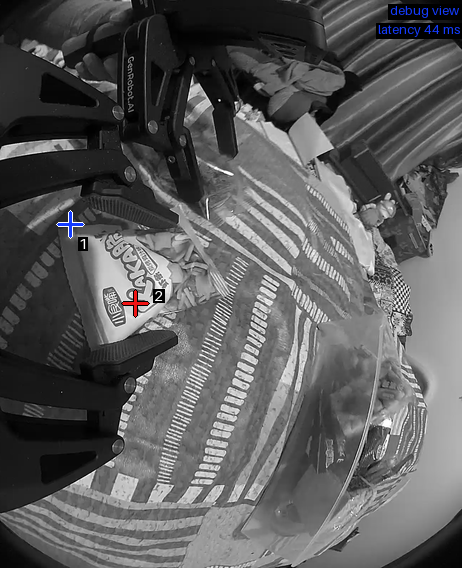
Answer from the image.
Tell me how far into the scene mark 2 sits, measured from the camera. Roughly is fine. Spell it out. Ten centimetres
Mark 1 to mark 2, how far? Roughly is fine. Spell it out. Six centimetres
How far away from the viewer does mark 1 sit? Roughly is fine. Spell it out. Ten centimetres
